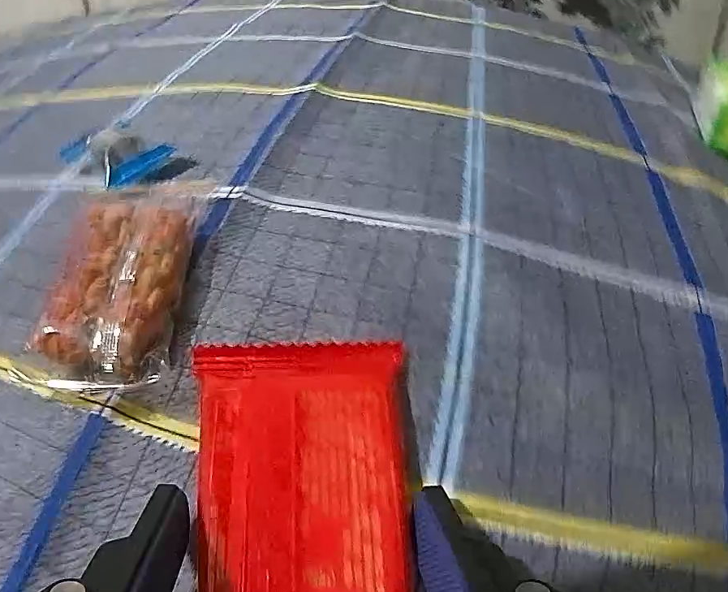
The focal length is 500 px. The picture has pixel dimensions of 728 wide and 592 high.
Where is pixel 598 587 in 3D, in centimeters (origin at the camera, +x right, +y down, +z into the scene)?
(6.7, 7.5, 10.8)

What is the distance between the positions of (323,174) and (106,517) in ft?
0.550

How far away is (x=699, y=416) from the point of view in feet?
0.472

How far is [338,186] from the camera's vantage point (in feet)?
0.714

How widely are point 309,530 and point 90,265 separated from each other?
0.377ft

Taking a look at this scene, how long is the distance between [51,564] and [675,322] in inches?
9.12

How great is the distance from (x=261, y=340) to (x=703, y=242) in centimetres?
21.6

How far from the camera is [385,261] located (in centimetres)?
18.5

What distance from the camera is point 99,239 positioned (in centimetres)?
16.2

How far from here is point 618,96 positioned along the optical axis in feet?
1.051

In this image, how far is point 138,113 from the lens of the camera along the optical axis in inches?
10.92

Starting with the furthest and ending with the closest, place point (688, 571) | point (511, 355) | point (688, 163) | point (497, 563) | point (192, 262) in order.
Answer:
1. point (688, 163)
2. point (192, 262)
3. point (511, 355)
4. point (688, 571)
5. point (497, 563)

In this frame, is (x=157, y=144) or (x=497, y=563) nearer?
(x=497, y=563)

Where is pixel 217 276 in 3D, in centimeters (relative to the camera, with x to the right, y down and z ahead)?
(-5.4, -0.8, 17.8)

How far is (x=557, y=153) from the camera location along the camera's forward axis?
0.250 metres

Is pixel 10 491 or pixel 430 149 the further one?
pixel 430 149

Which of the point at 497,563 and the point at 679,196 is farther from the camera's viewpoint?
the point at 679,196

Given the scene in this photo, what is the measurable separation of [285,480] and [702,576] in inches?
5.09

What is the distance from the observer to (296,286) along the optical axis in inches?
6.93

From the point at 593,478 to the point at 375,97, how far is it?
235 millimetres

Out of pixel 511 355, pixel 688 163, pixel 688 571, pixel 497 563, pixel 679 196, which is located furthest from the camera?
pixel 688 163

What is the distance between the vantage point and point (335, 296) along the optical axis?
173mm

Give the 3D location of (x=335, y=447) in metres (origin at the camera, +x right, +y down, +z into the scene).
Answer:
(-0.007, 0.039, 0.124)
